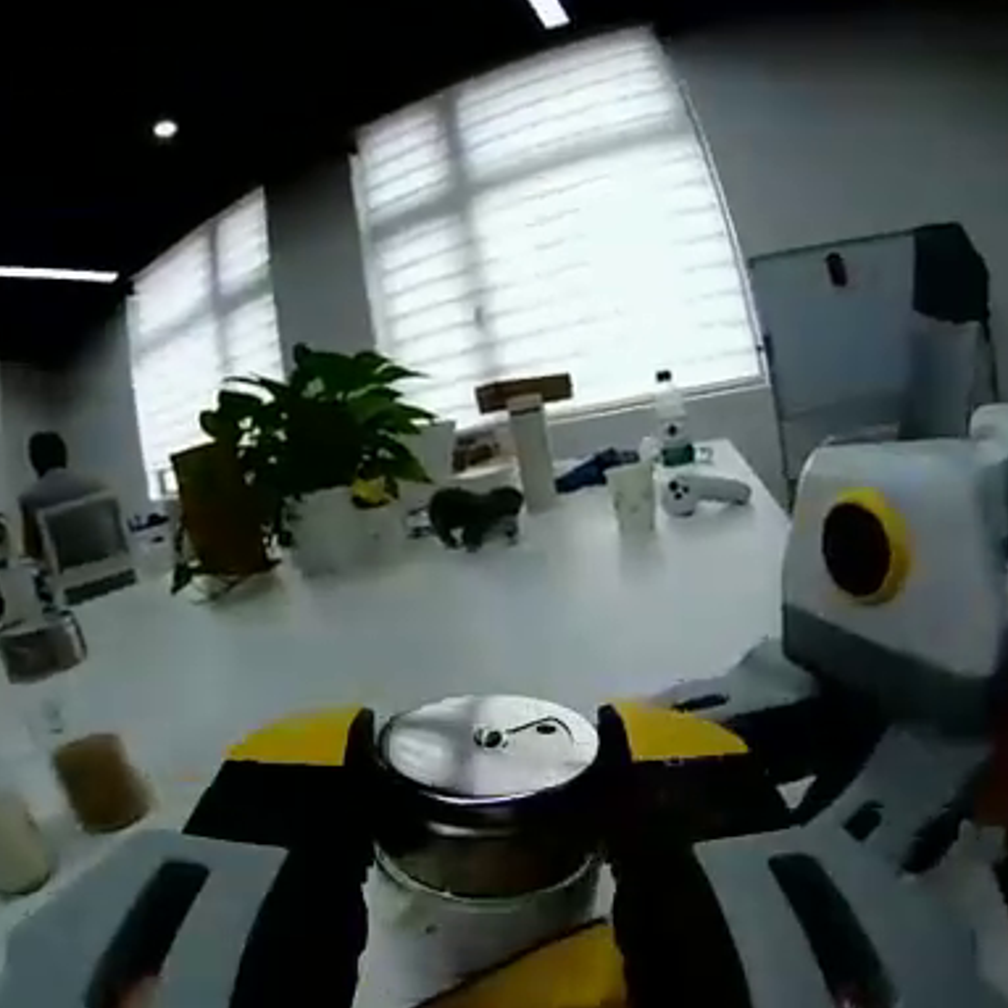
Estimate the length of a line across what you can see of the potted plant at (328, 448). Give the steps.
Physical size ~ 27.5 cm
Edge pixels: (256, 494), (403, 401)
Size in pixels = sqrt((403 - 256)**2 + (494 - 401)**2) = 174 px
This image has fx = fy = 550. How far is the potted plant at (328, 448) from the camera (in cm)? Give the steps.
Depth = focal length * physical size / size in pixels = 550 * 27.5 / 174 = 86.9 cm
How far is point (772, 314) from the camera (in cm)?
170.2
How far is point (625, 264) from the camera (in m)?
2.164
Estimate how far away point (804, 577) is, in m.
0.127
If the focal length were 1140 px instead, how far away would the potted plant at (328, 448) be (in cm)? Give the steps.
Depth = focal length * physical size / size in pixels = 1140 * 27.5 / 174 = 180.2 cm
